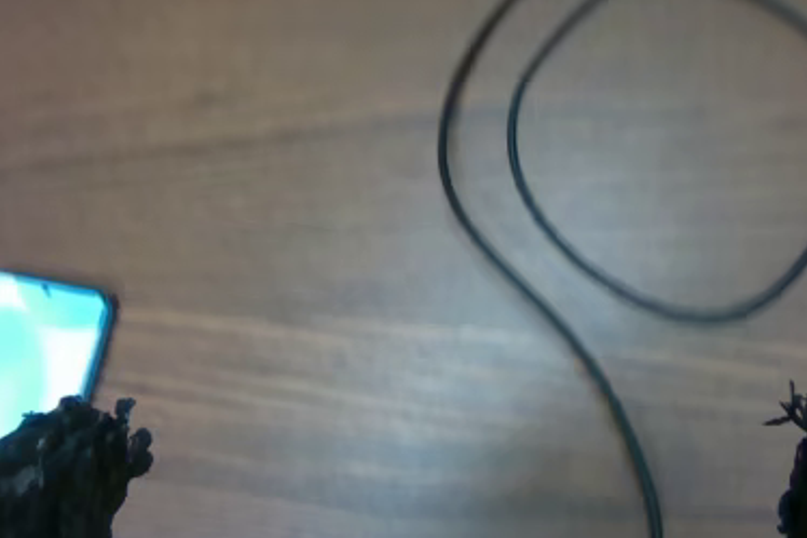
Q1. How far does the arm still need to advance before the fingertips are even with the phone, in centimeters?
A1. 22.7 centimeters

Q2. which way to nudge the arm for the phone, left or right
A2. left

